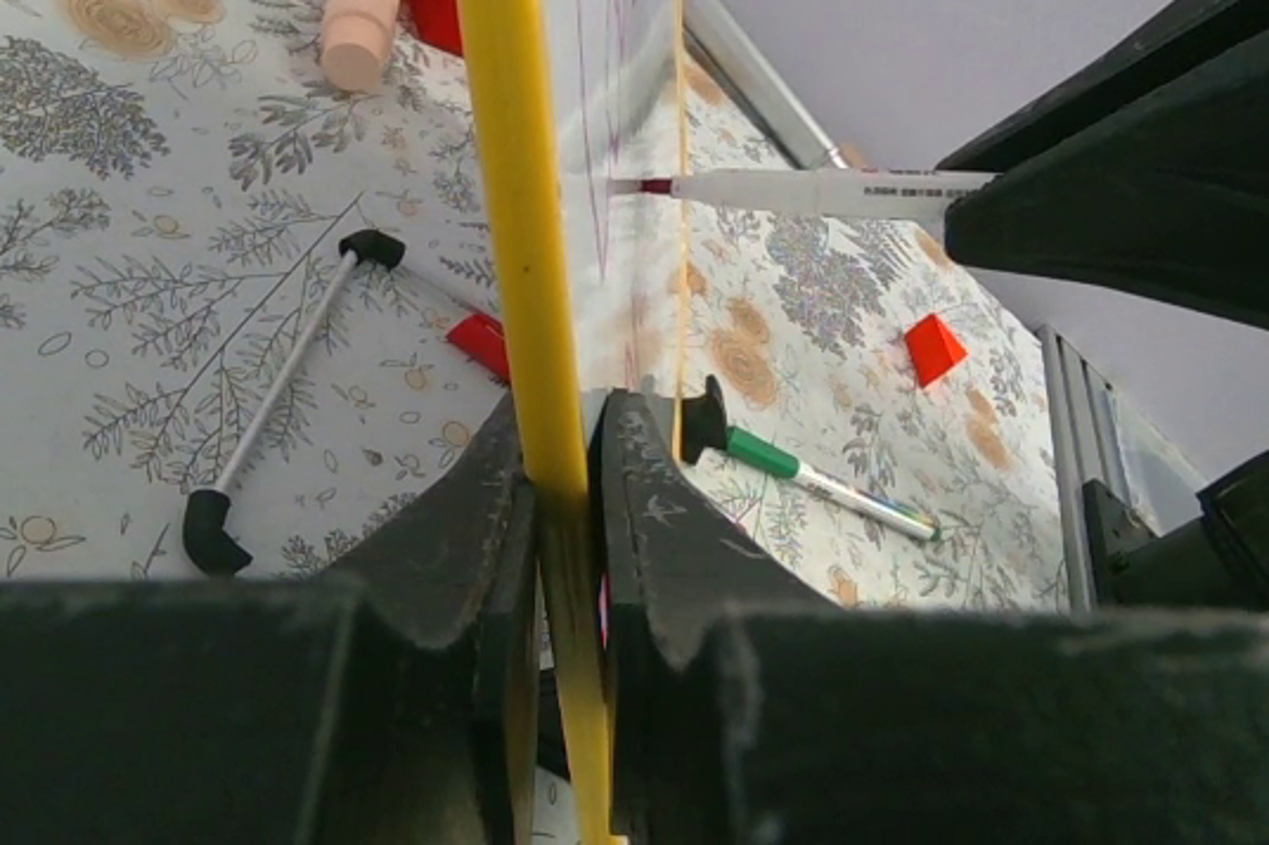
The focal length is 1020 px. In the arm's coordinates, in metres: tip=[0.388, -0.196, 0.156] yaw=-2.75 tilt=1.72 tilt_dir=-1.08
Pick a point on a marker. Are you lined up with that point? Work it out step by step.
Marker: at (907, 195)
Where the gripper would land if lowered straight down: (192, 787)
Gap right in the image ≈ 0.056 m
Gap up in the image ≈ 0.061 m
Image right, in the arm's axes = (cos(yaw), sin(yaw)) = (cos(-2.75), sin(-2.75)) = (-0.924, -0.382)
Image up, in the arm's axes = (-sin(yaw), cos(yaw)) = (0.382, -0.924)
Move = gap right * image right + gap up * image up = 0.056 * (-0.924, -0.382) + 0.061 * (0.382, -0.924) = (-0.028, -0.078) m
Goal = tip + move = (0.388, -0.196) + (-0.028, -0.078) = (0.360, -0.274) m
Distance to move = sqrt((-0.028)^2 + (-0.078)^2) = 0.083 m
Lined up (within 0.02 m)? 0.083 >= 0.02, so no
